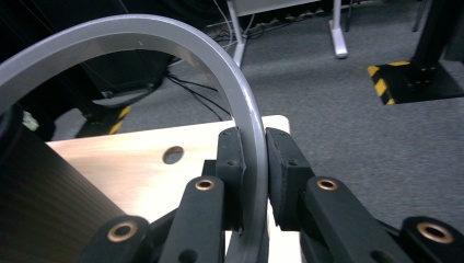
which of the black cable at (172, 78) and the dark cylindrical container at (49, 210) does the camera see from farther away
black cable
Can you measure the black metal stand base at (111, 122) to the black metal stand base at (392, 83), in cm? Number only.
186.4
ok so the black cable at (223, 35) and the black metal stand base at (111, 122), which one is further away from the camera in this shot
black cable
